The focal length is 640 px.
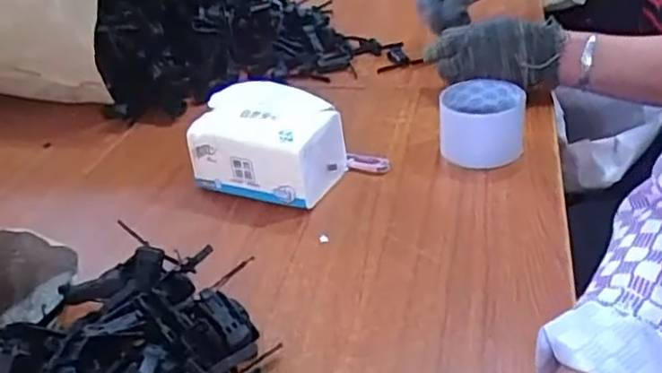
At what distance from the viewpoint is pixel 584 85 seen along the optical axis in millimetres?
729

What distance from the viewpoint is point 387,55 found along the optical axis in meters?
0.898

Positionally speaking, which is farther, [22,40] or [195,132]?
[22,40]

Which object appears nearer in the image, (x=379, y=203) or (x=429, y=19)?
(x=379, y=203)

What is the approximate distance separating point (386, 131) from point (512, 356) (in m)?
0.353

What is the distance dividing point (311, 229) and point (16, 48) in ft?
1.486

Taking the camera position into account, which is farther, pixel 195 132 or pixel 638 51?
pixel 638 51

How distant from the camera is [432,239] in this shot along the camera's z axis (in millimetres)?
559

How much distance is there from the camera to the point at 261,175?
23.77 inches

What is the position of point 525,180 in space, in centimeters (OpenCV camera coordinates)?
(18.4, -0.6, 60.8)

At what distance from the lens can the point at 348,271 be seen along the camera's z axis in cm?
53.2

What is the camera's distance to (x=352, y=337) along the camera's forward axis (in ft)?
1.547

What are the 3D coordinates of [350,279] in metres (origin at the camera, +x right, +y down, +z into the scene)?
(0.016, 0.076, 0.523)

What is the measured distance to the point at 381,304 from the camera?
19.53 inches

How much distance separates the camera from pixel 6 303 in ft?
1.724

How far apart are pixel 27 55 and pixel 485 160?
1.819ft

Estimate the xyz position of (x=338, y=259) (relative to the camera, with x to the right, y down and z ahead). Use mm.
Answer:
(7, 63, 549)

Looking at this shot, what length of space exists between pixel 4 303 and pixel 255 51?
53.9 centimetres

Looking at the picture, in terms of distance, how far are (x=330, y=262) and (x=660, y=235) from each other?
0.280m

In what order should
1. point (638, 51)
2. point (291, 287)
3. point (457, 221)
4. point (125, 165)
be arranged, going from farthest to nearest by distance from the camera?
point (125, 165), point (638, 51), point (457, 221), point (291, 287)

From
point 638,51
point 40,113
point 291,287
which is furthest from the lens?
point 40,113

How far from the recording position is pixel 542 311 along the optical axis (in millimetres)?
473

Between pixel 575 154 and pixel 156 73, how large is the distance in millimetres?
522
